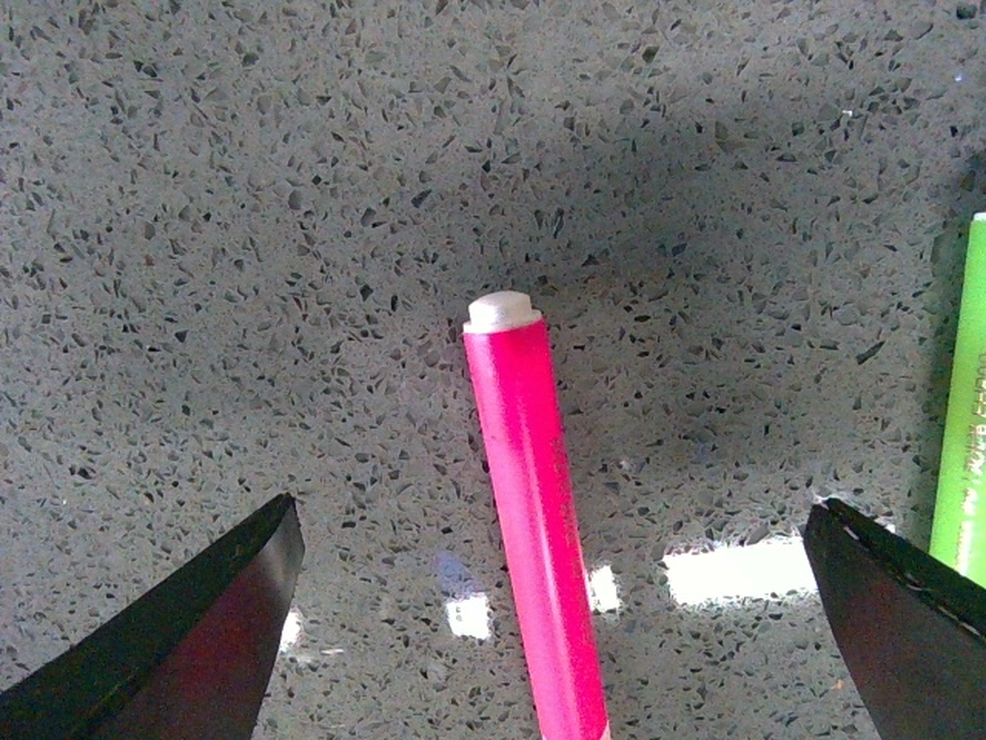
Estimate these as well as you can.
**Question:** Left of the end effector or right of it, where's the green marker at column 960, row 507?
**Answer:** right

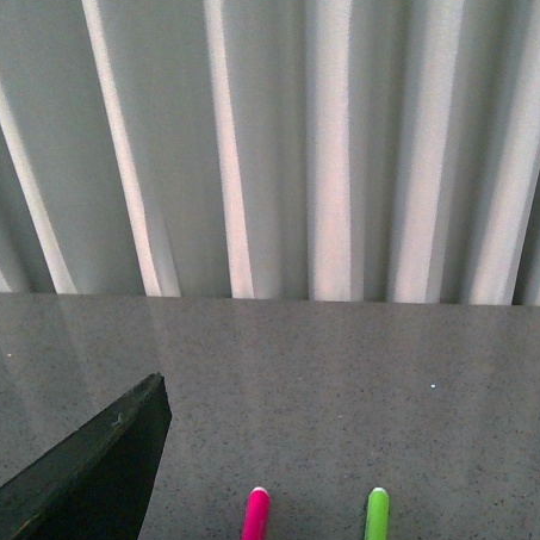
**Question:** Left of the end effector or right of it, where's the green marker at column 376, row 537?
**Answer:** right

